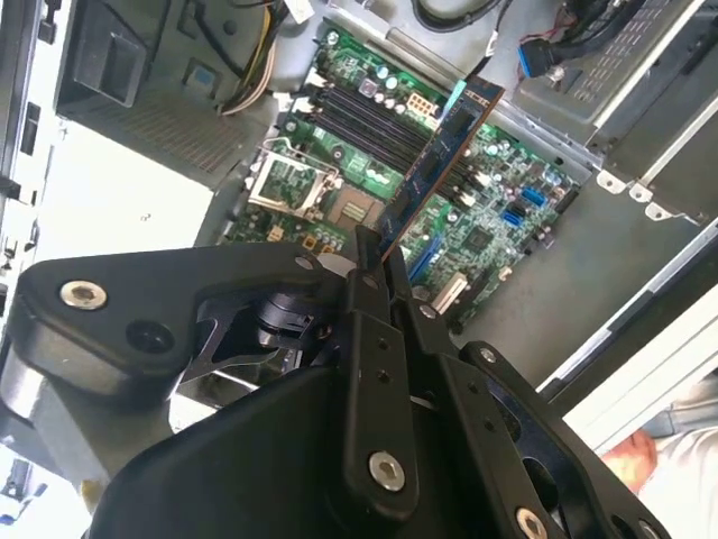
<question>How far would I have to move to get from the surface at (218, 186) to the surface at (322, 450) in a straight line in m? Tell me briefly.</question>
<answer>They're about 0.203m apart.</answer>
<question>please estimate depth for the surface at (322, 450)
I need it in m. Tell me briefly.</question>
<answer>Around 0.070m.</answer>
<question>What is the direct line distance between the surface at (625, 456) and the surface at (522, 246) in m? Tell me briefly.</question>
<answer>Estimated: 0.622m.</answer>
<question>Can you tell how far the surface at (522, 246) is from the camera in m? Tell me briefly.</question>
<answer>About 0.402m.</answer>
<question>Guess how far the surface at (625, 456) is from the lens. I need it in m. Tell me briefly.</question>
<answer>It's about 0.788m away.</answer>
<question>distance camera the surface at (439, 233)
I need it in m. Tell me briefly.</question>
<answer>About 0.399m from the camera.</answer>
